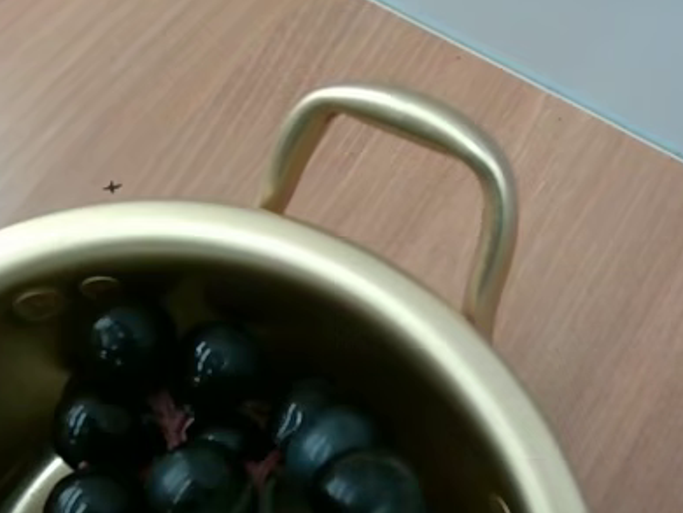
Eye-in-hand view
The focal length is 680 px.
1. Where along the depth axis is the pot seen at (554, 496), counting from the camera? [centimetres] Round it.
I'd say 11 centimetres.
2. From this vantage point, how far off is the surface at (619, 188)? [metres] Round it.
Estimated at 0.23 metres.
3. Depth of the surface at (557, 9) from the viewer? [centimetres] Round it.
Its depth is about 26 centimetres.
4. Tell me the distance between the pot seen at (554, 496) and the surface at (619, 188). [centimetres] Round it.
Straight line: 15 centimetres.
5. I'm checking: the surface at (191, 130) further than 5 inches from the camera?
yes
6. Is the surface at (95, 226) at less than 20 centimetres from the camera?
yes
